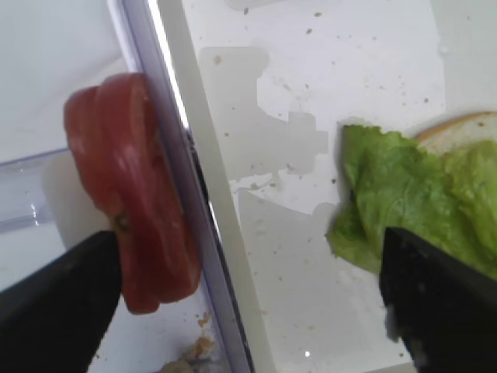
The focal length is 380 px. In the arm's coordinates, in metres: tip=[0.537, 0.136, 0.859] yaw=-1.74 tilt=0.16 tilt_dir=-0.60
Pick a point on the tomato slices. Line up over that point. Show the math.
Tomato slices: at (127, 222)
Going straight down, the gripper lands at: (240, 189)
Gap right in the picture: about -0.043 m
Gap up in the picture: about 0.005 m (measured parallel to the ground, though from here the point appears below the landing spot)
Picture right, in the arm's axes = (cos(yaw), sin(yaw)) = (cos(-1.74), sin(-1.74)) = (-0.168, -0.986)
Picture up, in the arm's axes = (-sin(yaw), cos(yaw)) = (0.986, -0.168)
Move = gap right * picture right + gap up * picture up = -0.043 * (-0.168, -0.986) + 0.005 * (0.986, -0.168) = (0.012, 0.042) m
Goal = tip + move = (0.537, 0.136) + (0.012, 0.042) = (0.549, 0.178) m
Distance to move = sqrt(0.012^2 + 0.042^2) = 0.044 m
Lined up already (within 0.02 m)? 0.044 >= 0.02, so no
